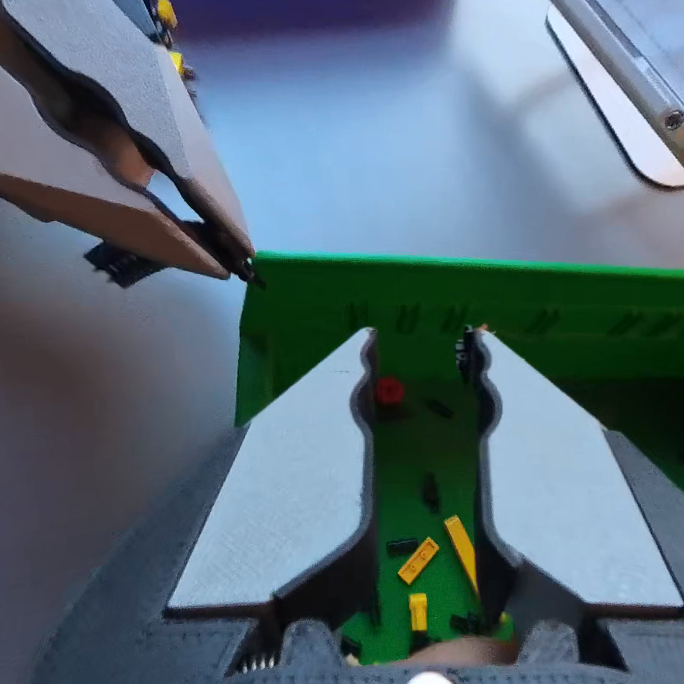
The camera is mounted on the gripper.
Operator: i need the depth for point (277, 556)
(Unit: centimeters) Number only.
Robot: 7.0
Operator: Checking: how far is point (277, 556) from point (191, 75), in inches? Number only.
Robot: 15.5
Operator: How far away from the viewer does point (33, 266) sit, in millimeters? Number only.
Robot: 311
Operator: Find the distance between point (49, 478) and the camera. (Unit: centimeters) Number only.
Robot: 25.8
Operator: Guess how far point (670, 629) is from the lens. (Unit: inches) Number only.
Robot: 2.0
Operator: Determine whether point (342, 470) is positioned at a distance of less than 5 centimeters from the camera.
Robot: no
